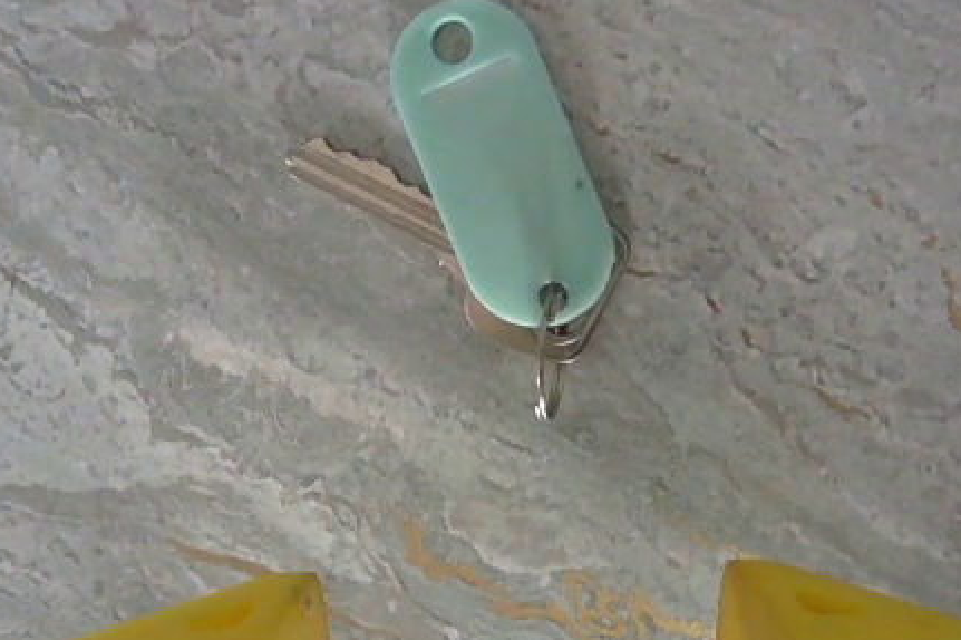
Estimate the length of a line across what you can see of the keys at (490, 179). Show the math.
Actual span ≈ 4.4 cm
Edge pixels: (390, 80), (609, 296)
Span in the image = √((609 − 390)² + (296 − 80)²) = 308 px
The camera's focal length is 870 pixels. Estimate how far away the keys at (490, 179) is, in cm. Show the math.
Depth = focal length × actual span ÷ span in the image = 870 × 4.4 ÷ 308 = 12.4 cm
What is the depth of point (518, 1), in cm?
12.4
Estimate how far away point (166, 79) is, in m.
0.13
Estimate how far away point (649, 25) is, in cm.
12.2
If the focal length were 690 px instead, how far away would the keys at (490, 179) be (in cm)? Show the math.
Depth = focal length × actual span ÷ span in the image = 690 × 4.4 ÷ 308 = 9.9 cm
